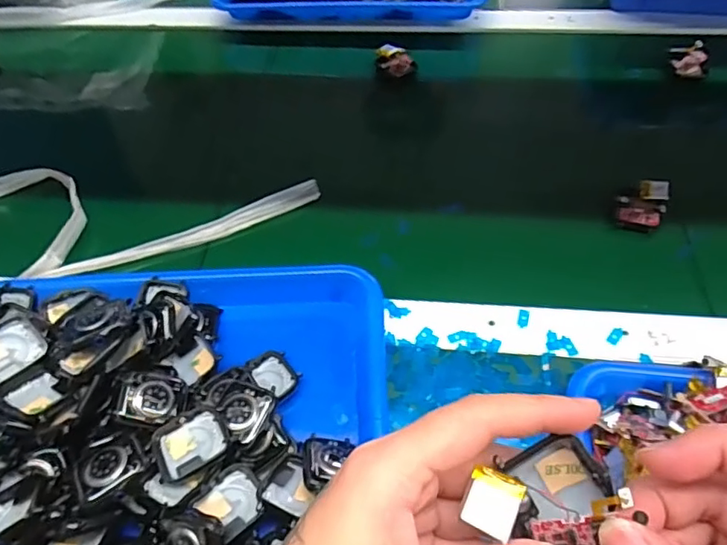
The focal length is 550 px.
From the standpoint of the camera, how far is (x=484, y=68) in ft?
2.35

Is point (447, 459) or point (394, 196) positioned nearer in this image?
point (447, 459)

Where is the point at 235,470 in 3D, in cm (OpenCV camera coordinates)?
(-8.0, 12.4, 34.3)

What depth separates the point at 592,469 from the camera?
20.6cm

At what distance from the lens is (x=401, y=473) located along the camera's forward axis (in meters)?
0.18

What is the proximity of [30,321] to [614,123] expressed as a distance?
0.68 meters

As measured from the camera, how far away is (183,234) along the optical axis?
1.595ft

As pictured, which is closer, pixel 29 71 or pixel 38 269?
pixel 38 269

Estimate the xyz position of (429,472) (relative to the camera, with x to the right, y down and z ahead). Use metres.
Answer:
(0.022, 0.068, 0.187)

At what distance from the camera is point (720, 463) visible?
175mm

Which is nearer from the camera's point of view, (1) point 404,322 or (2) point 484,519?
(2) point 484,519

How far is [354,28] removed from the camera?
657 mm

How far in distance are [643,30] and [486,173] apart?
49.1 cm

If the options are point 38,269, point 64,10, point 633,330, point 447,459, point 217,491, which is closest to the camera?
point 447,459

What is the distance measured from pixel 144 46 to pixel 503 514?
92.4 cm

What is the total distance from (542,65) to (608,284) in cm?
36.1

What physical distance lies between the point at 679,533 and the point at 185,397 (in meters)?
0.29

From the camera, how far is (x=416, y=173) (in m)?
1.21

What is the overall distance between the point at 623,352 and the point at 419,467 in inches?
10.79

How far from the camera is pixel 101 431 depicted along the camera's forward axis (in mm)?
352

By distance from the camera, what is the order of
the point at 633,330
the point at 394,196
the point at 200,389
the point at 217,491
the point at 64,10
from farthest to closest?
1. the point at 394,196
2. the point at 64,10
3. the point at 633,330
4. the point at 200,389
5. the point at 217,491

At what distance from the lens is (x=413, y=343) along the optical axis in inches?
16.29

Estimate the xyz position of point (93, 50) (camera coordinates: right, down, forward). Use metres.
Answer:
(-0.402, -0.331, 0.819)
